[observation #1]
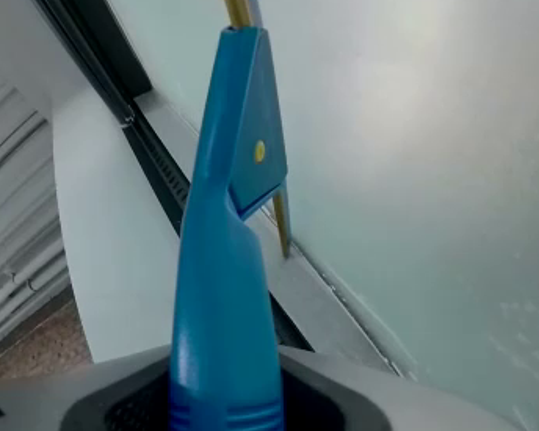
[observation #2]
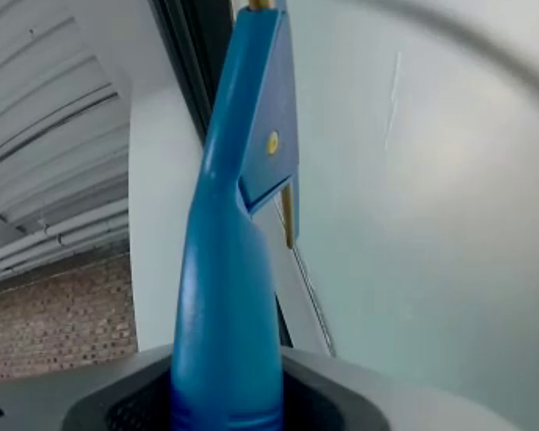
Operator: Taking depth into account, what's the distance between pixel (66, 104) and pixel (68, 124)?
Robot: Roughly 149 millimetres in a straight line.
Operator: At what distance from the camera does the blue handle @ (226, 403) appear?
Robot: It's about 57 millimetres away.
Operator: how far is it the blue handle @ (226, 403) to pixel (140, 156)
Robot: Around 752 millimetres.
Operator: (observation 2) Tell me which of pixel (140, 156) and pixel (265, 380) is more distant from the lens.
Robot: Probably pixel (140, 156).
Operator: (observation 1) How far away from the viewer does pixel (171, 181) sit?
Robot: 355 millimetres from the camera.
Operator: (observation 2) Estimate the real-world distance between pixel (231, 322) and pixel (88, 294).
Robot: Approximately 2104 millimetres.
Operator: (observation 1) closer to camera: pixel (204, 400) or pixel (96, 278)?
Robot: Pixel (204, 400) sits closer.
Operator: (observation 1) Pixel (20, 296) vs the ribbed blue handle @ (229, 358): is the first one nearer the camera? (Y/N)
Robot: N.
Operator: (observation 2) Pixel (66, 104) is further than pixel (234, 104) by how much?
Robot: Looks like 957 millimetres.
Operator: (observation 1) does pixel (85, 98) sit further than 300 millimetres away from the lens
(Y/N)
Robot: Y.
